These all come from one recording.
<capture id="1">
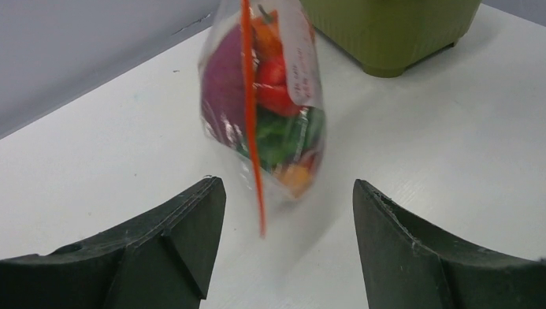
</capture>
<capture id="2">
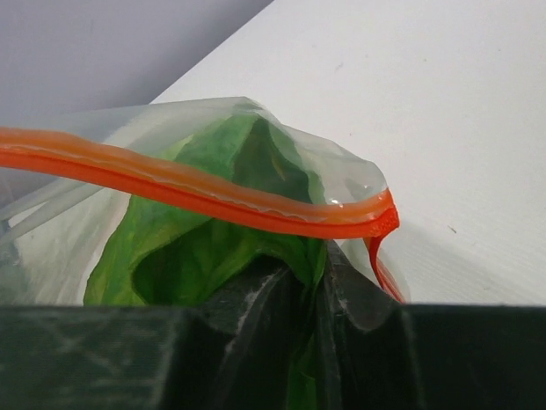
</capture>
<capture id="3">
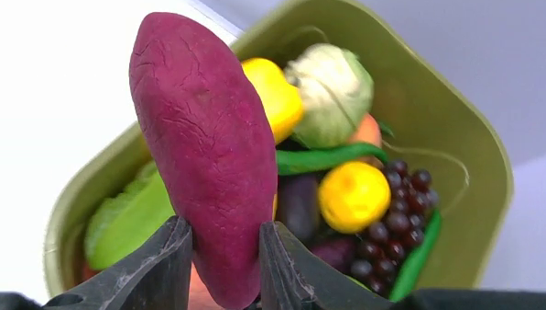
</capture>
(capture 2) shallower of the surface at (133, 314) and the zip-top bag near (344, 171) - The surface at (133, 314).
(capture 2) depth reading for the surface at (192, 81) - 24.2 inches.
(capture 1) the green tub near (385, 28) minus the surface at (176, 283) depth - 15.1 inches.
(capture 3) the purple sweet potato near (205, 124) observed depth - 4.8 inches.
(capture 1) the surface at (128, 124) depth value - 22.5 inches.
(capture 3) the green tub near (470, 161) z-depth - 16.8 inches.
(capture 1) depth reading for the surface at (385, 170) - 18.3 inches.
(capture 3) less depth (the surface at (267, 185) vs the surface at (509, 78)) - The surface at (267, 185).
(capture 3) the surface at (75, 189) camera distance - 9.0 inches.
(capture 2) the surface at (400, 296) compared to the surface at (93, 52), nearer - The surface at (400, 296).
